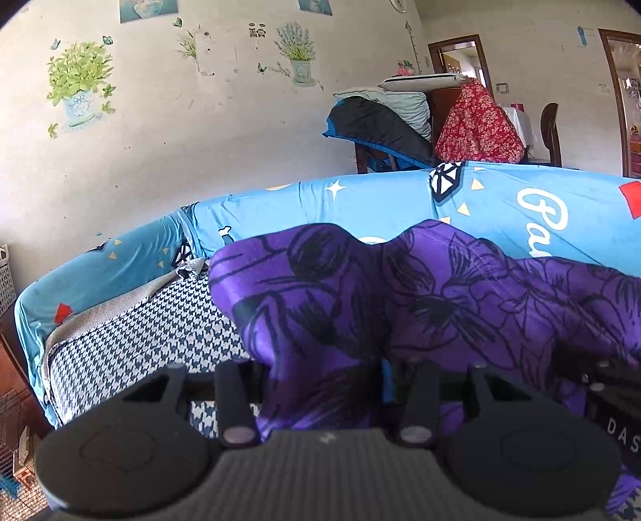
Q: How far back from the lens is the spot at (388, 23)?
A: 187.5 centimetres
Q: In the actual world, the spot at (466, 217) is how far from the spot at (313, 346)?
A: 39.1 centimetres
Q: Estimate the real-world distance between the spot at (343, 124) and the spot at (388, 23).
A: 162.0 centimetres
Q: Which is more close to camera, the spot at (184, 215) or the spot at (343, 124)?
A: The spot at (184, 215)
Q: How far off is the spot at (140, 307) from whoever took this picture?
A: 59.6 centimetres
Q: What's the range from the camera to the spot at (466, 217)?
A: 41.2 centimetres
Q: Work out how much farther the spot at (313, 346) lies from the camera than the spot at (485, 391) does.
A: 3.6 centimetres
